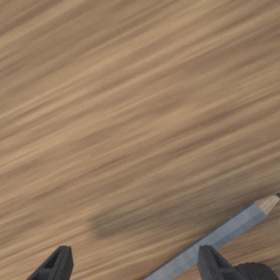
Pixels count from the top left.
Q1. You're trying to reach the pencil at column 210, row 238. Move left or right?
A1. It's right for the pencil at column 210, row 238.

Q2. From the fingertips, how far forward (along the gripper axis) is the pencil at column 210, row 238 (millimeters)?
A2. Close to 11 mm.

